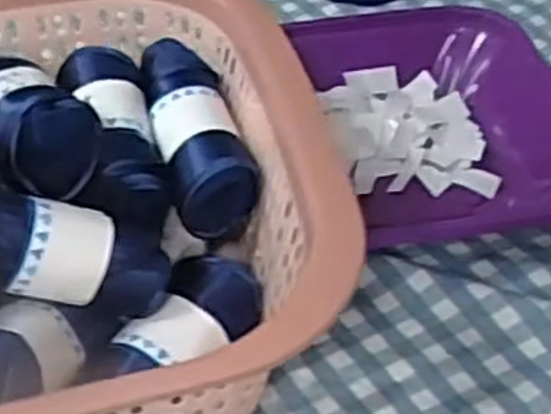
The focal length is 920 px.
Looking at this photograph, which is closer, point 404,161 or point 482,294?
point 482,294

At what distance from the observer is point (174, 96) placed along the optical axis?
1.433 ft

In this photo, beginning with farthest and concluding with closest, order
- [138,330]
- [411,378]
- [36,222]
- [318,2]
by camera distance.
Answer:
[318,2]
[411,378]
[138,330]
[36,222]

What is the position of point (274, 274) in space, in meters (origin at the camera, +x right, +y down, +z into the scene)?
(-0.001, 0.030, 0.405)

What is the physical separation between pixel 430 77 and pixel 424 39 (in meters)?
0.02

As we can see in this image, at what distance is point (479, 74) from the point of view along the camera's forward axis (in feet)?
1.86

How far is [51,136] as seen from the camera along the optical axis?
0.38 metres

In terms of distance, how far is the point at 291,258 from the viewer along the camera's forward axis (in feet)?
1.23

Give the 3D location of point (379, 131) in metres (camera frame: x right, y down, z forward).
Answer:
(0.060, -0.044, 0.538)

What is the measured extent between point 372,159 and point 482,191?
6.2 centimetres

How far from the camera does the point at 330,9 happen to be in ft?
2.13

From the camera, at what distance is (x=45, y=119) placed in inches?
14.90

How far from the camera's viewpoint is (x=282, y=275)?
389mm

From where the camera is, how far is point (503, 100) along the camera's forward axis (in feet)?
1.81

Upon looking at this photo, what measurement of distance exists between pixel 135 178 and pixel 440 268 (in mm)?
168

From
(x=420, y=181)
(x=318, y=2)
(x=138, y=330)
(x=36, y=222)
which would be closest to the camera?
(x=36, y=222)

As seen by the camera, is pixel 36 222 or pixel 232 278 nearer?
pixel 36 222

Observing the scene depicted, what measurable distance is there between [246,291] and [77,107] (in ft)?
0.36

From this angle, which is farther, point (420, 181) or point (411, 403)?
point (420, 181)

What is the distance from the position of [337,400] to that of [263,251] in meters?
0.08

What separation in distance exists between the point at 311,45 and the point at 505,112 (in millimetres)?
120

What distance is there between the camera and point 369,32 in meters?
0.57

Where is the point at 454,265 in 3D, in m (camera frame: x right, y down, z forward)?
(0.091, 0.030, 0.478)
